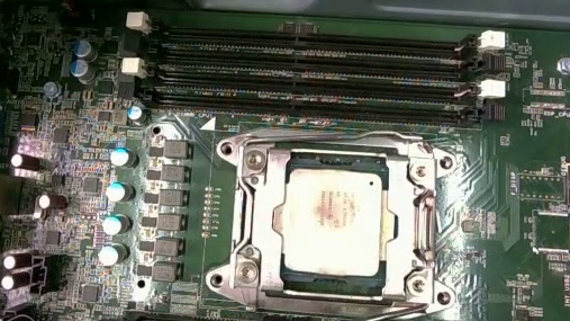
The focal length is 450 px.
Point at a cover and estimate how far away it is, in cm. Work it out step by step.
Position in the image: (419, 207)
Edge pixels: (233, 223), (434, 228)
Size in the image = √((434 − 233)² + (228 − 223)²) = 201 px
True size ≈ 8.3 cm
Depth = focal length × true size ÷ size in the image = 450 × 8.3 ÷ 201 = 18.6 cm
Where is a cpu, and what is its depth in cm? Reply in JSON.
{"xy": [332, 214], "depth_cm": 18.2}
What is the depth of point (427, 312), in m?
0.18
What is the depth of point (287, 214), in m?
0.18
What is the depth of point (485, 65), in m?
0.18
